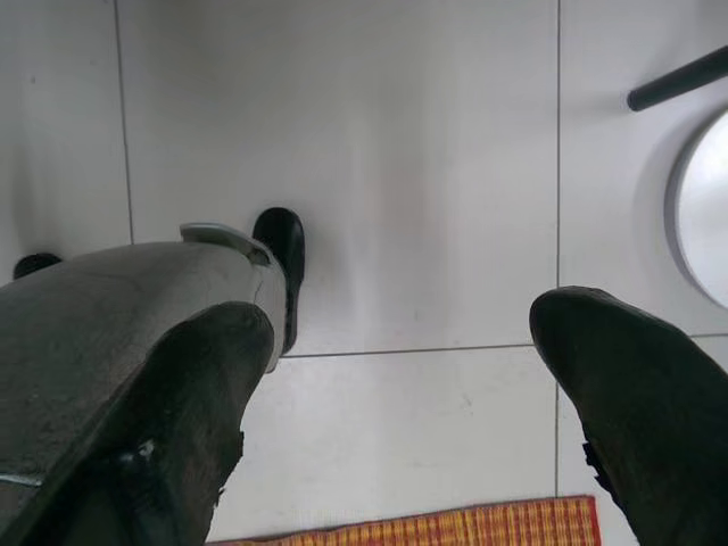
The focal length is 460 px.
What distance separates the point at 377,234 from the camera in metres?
0.61

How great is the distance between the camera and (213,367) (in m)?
0.07

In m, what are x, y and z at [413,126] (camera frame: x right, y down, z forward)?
(0.064, -0.179, 0.595)

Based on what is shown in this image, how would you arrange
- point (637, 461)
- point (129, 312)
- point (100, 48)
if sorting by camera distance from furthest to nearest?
point (100, 48), point (129, 312), point (637, 461)

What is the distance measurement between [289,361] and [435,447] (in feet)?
0.79

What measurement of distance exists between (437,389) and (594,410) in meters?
0.59

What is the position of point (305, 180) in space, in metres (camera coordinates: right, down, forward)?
(-0.075, -0.108, 0.590)

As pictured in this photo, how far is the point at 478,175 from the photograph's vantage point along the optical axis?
2.010 feet

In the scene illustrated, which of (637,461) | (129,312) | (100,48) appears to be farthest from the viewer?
(100,48)

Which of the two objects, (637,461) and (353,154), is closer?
(637,461)

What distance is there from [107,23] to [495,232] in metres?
0.55

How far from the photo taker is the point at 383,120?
59.0 centimetres

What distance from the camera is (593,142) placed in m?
0.62

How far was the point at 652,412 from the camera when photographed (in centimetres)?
6.6

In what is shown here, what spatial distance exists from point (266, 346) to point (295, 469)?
23.67 inches

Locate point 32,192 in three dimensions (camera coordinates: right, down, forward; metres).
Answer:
(-0.399, -0.087, 0.552)

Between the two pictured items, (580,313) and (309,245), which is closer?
(580,313)

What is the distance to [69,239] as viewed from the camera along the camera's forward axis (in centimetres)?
55.7

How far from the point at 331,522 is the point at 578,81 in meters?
0.69

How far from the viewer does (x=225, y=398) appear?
0.08 meters

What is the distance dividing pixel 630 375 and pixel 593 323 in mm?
14

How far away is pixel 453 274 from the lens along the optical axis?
2.026ft
